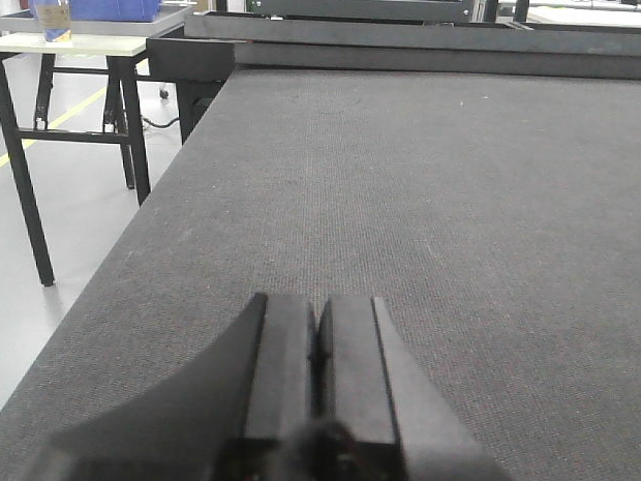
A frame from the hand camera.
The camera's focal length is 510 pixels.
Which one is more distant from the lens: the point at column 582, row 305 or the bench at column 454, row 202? The bench at column 454, row 202 sits farther back.
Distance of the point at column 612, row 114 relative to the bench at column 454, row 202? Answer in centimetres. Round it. About 45 centimetres apart.
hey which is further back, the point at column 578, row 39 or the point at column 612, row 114 The point at column 578, row 39 is deeper.
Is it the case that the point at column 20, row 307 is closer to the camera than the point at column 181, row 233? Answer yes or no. No.
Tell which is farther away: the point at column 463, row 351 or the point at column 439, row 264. I think the point at column 439, row 264.
